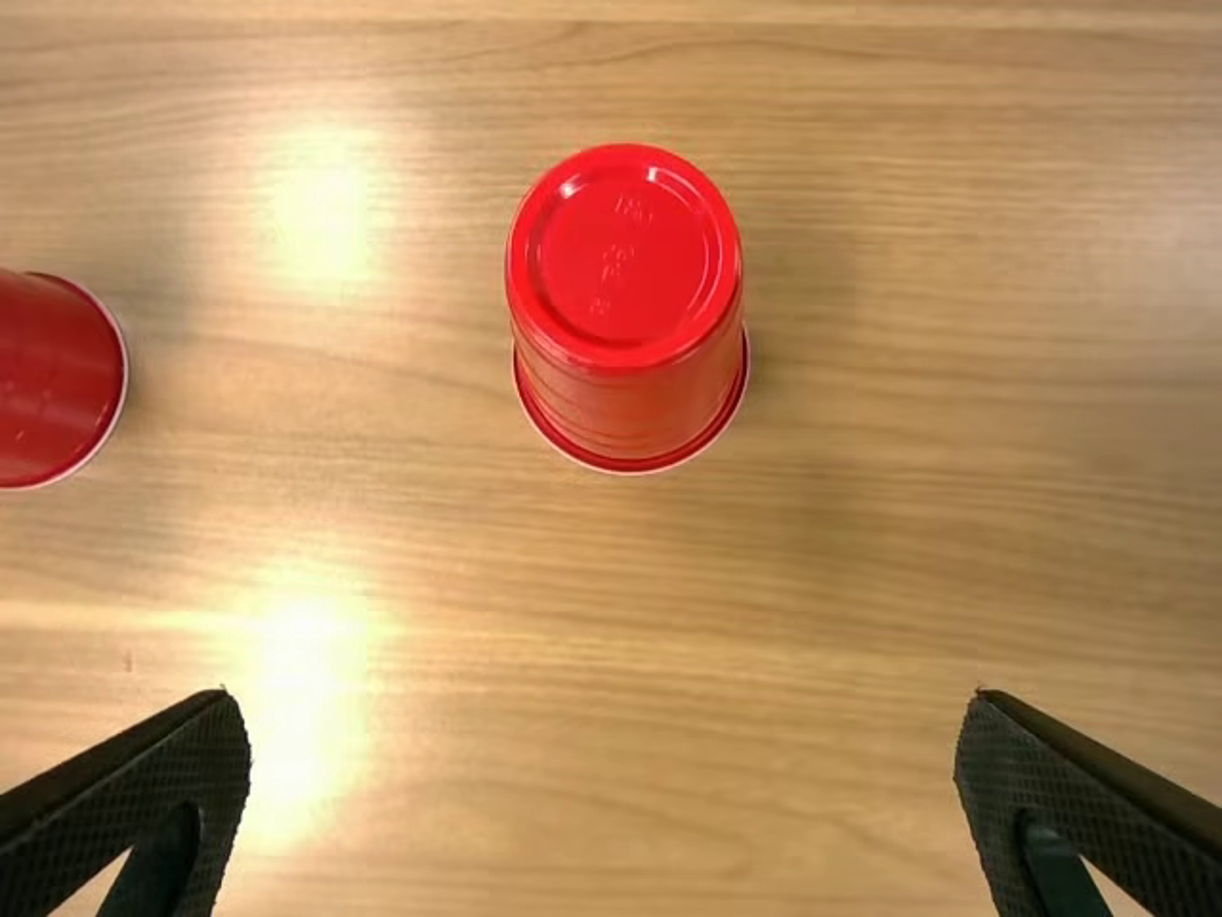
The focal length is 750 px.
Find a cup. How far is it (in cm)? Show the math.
Position in the image: (625, 249)
Endpoints: (510, 318), (740, 300)
Apparent size = √((740 − 510)² + (318 − 300)²) = 231 px
Real size ≈ 6.0 cm
Distance = focal length × real size ÷ apparent size = 750 × 6.0 ÷ 231 = 19.5 cm
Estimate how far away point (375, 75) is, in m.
0.32
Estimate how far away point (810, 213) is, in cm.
30.7
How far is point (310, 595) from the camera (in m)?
0.30
